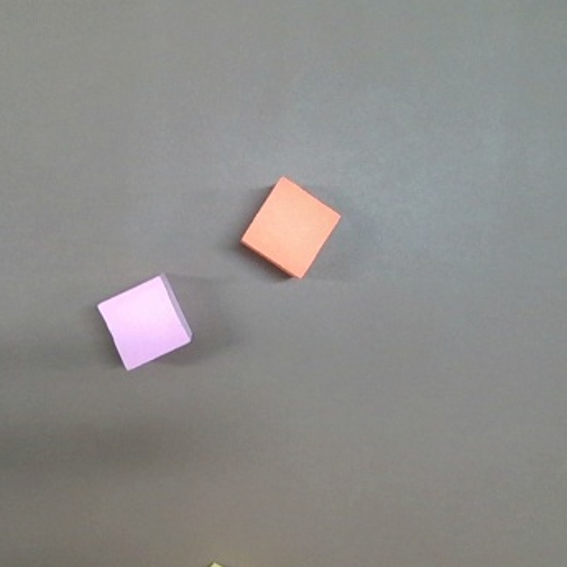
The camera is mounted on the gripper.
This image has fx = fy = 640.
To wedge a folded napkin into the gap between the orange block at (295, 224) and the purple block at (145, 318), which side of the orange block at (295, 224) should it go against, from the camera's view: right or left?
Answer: left
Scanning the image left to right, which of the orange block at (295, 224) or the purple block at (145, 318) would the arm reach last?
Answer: the orange block
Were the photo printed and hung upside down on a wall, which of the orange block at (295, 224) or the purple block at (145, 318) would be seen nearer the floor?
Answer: the orange block
